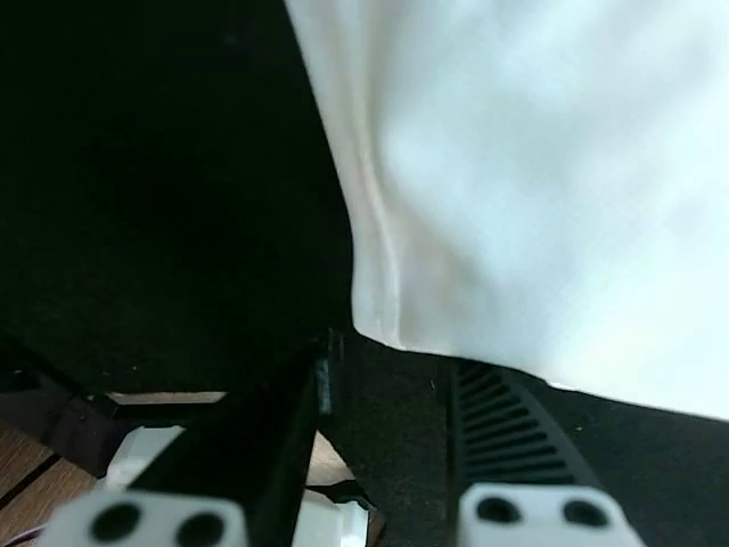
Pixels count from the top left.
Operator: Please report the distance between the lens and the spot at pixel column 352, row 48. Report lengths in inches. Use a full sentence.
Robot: The spot at pixel column 352, row 48 is at a depth of 4.2in.
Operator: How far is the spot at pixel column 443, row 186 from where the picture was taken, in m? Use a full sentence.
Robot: Looking through the camera, the spot at pixel column 443, row 186 is about 0.118m away.
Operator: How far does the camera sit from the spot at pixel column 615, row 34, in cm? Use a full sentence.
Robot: Looking through the camera, the spot at pixel column 615, row 34 is about 10.5cm away.
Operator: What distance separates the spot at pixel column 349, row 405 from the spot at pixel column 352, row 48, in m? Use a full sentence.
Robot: The actual distance between the spot at pixel column 349, row 405 and the spot at pixel column 352, row 48 is close to 0.116m.
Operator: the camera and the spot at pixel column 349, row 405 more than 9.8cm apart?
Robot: yes
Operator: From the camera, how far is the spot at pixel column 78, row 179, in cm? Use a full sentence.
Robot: The estimated depth of the spot at pixel column 78, row 179 from the camera is 13.9cm.
